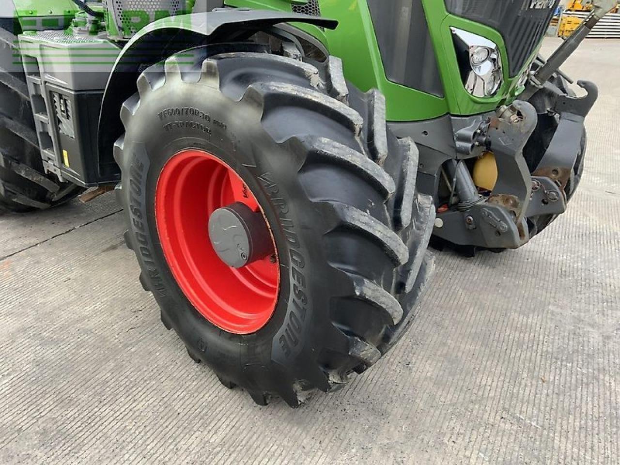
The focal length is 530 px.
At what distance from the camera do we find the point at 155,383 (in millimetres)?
1920

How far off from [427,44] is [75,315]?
1828 mm

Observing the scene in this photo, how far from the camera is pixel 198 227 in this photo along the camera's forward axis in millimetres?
2021

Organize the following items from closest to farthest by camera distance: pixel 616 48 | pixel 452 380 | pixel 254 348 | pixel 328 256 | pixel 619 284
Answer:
pixel 328 256 < pixel 254 348 < pixel 452 380 < pixel 619 284 < pixel 616 48

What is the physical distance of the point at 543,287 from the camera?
269cm

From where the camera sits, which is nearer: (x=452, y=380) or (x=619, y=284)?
(x=452, y=380)

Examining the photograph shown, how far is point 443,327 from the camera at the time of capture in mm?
2324

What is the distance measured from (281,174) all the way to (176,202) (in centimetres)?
66

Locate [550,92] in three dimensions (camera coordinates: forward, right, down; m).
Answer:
(2.73, 1.24, -0.72)

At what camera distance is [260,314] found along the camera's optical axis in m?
1.85

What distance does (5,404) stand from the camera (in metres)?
1.79

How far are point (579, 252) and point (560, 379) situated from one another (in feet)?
4.15

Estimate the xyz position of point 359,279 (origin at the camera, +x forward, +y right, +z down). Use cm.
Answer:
(137, 13, 12)

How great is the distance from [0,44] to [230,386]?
79.2 inches

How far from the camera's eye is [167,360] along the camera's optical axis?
2037mm

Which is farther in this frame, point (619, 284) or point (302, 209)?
point (619, 284)

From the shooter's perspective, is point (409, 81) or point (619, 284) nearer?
point (409, 81)

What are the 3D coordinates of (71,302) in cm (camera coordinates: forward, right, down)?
(237, -106, 31)

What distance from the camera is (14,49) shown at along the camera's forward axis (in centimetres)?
252

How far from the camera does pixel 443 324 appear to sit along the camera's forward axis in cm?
235

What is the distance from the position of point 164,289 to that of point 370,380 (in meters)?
0.83

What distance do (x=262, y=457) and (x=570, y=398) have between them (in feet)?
3.78

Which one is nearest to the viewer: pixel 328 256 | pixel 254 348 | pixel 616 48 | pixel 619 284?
pixel 328 256
